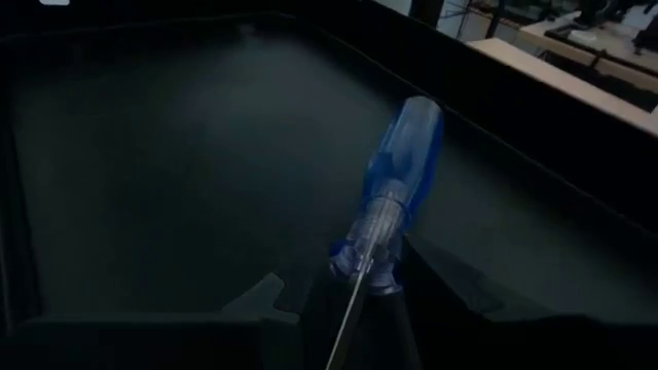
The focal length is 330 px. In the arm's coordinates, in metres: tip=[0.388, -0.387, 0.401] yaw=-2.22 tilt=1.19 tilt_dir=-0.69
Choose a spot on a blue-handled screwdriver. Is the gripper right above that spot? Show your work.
Blue-handled screwdriver: at (396, 190)
Where the gripper would land: (363, 244)
Offset right in the image ≈ 0.014 m
Offset up in the image ≈ 0.023 m
Image right, in the arm's axes = (cos(yaw), sin(yaw)) = (cos(-2.22), sin(-2.22)) = (-0.605, -0.797)
Image up, in the arm's axes = (-sin(yaw), cos(yaw)) = (0.797, -0.605)
Move = offset right * image right + offset up * image up = 0.014 * (-0.605, -0.797) + 0.023 * (0.797, -0.605) = (0.010, -0.025) m
Target = tip + move = (0.388, -0.387) + (0.010, -0.025) = (0.398, -0.412) m
Distance to move = sqrt(0.010^2 + (-0.025)^2) = 0.027 m
Lined up (within 0.02 m)? 0.027 >= 0.02, so no
